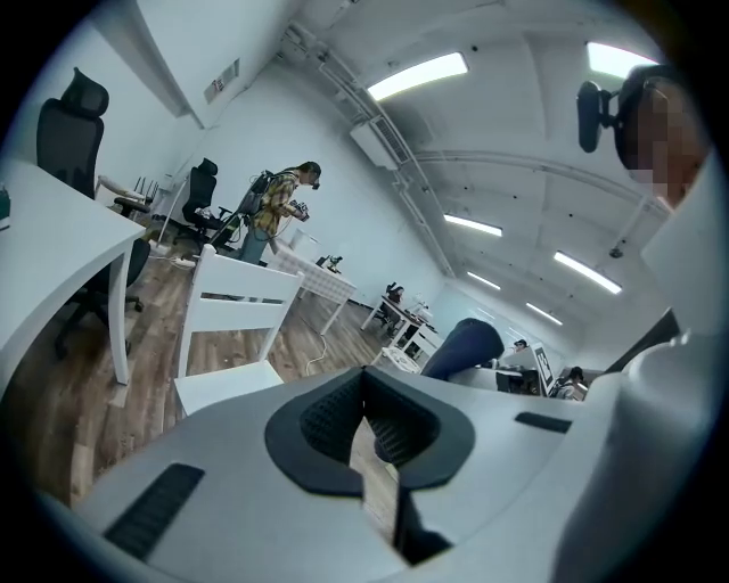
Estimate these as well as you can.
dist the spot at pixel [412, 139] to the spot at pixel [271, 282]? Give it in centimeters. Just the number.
349.3
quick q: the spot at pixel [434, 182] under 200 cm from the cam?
no
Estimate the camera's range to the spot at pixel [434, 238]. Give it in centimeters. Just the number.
426.9
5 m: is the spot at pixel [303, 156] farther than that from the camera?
no
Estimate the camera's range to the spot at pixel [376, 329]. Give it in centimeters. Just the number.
367.7
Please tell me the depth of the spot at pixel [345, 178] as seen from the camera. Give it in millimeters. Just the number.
2897
